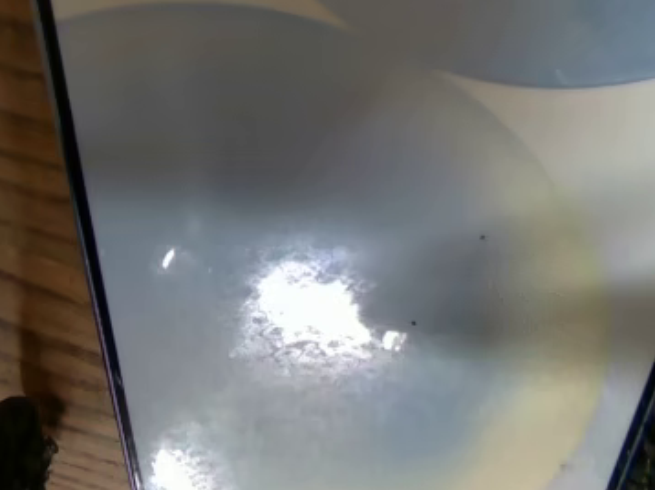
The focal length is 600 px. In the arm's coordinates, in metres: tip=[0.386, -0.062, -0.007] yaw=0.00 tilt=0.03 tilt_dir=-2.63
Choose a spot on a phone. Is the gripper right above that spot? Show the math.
Phone: at (412, 95)
Where the gripper would land: (329, 434)
Offset right in the picture ~ 0.009 m
Offset up in the picture ~ 0.057 m
Picture right, in the arm's axes = (cos(yaw), sin(yaw)) = (cos(0.00), sin(0.00)) = (1.000, 0.000)
Picture up, in the arm's axes = (-sin(yaw), cos(yaw)) = (0.000, 1.000)
Move = offset right * picture right + offset up * picture up = 0.009 * (1.000, 0.000) + 0.057 * (0.000, 1.000) = (0.009, 0.057) m
Goal = tip + move = (0.386, -0.062) + (0.009, 0.057) = (0.395, -0.005) m
Length of the move = sqrt(0.009**2 + 0.057**2) = 0.058 m
Lined up (within 0.02 m)? 0.058 >= 0.02, so no
